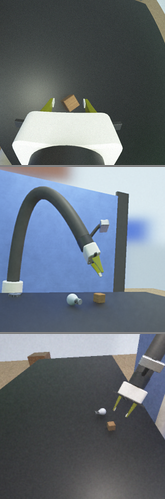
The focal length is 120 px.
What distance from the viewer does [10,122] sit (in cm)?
20.6

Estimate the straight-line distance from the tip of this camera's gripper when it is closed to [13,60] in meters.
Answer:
0.162

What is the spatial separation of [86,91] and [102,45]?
0.510 feet

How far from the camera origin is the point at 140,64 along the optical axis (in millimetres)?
426

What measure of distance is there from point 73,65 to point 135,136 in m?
0.351

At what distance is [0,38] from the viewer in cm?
21.1

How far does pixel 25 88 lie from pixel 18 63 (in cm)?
6.0

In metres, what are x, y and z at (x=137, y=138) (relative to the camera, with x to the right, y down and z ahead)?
(0.221, 0.216, 0.383)

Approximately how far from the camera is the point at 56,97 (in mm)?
261

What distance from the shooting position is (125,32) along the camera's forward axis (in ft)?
1.348

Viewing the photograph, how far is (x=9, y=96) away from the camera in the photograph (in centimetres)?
21.2

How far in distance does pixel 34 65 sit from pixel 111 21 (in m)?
0.324

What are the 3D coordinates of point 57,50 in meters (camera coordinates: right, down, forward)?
(-0.062, -0.081, 0.275)

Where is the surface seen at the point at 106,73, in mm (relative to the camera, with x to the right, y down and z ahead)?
(72, -25, 336)

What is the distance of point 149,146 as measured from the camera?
1.410ft

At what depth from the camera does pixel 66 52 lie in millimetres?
286

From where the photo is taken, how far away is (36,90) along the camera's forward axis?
0.242 meters

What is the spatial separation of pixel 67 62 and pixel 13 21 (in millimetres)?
184

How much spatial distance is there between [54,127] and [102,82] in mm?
254
